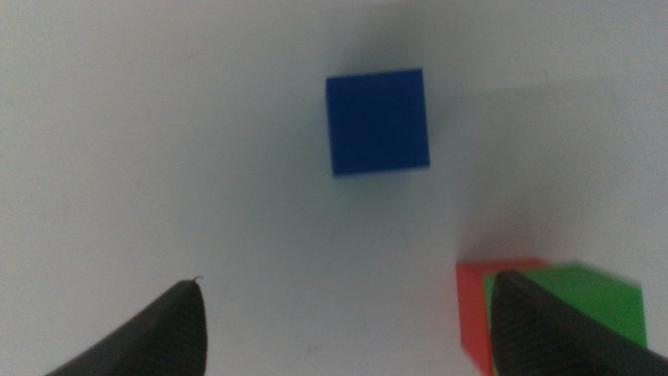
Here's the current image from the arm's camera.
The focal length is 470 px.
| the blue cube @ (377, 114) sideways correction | 17 mm right |
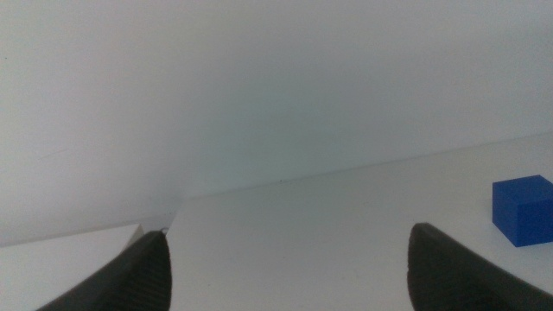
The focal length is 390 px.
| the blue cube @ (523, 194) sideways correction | 242 mm right |
